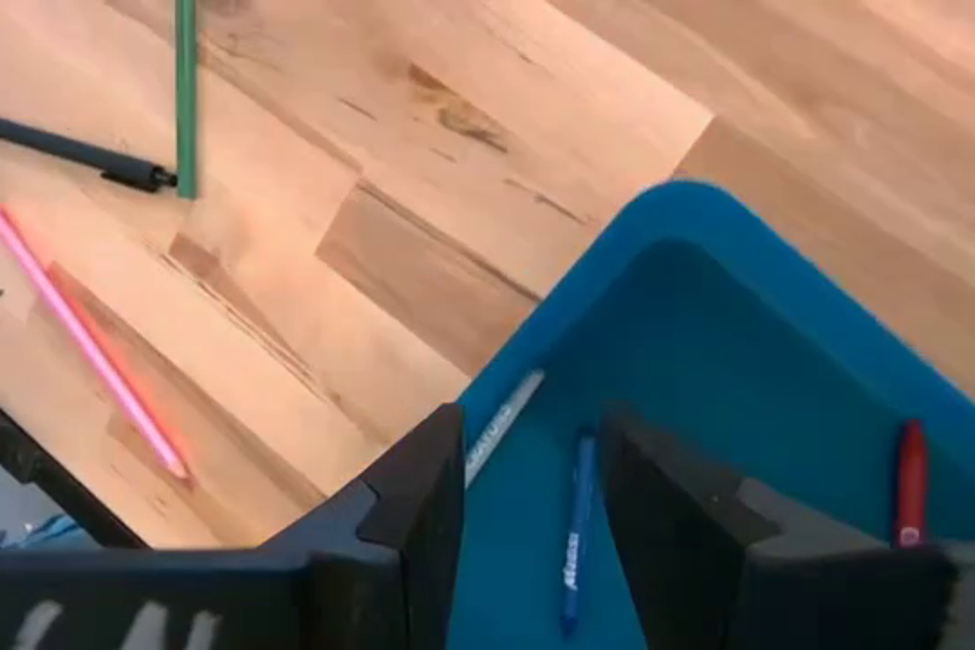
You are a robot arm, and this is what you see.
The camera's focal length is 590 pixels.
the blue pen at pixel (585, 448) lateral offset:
0.028 meters to the right.
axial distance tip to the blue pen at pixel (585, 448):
0.099 meters.
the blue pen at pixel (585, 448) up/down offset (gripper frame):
0.067 meters down.
